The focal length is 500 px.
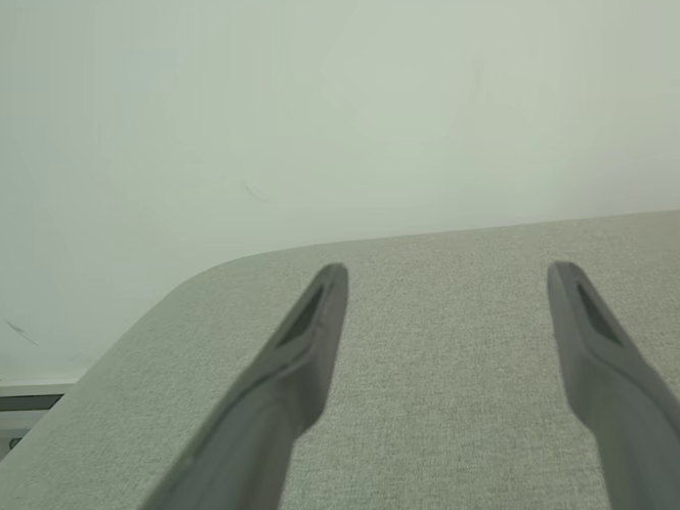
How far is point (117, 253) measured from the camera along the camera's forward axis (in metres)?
0.857

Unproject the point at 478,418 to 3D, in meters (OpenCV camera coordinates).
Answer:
(0.077, 0.092, 0.269)

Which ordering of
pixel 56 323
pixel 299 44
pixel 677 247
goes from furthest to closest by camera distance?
pixel 56 323 > pixel 299 44 > pixel 677 247

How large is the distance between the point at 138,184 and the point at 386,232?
1.207 ft

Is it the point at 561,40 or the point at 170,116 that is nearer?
the point at 561,40

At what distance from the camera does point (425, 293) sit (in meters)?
0.399

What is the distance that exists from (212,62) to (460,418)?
585 mm

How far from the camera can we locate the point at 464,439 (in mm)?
260

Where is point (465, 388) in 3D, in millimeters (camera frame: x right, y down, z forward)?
(75, 80, 290)

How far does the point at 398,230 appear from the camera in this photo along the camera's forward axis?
722 mm

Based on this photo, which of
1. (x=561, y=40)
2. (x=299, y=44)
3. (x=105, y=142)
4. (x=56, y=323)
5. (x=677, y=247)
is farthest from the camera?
(x=56, y=323)

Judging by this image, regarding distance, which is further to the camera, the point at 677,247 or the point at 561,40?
the point at 561,40

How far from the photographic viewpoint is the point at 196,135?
740 millimetres

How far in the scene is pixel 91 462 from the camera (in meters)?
0.337

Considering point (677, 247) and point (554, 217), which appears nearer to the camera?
point (677, 247)

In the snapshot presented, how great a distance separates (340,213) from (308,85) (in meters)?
0.177

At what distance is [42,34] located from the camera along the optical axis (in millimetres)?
733

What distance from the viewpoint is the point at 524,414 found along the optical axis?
0.261 meters

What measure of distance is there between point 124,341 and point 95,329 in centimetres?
50.6

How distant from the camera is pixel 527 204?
0.658m

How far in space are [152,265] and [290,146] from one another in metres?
0.311

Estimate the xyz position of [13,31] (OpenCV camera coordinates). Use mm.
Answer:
(-426, -296, 742)

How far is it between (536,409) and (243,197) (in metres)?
0.581
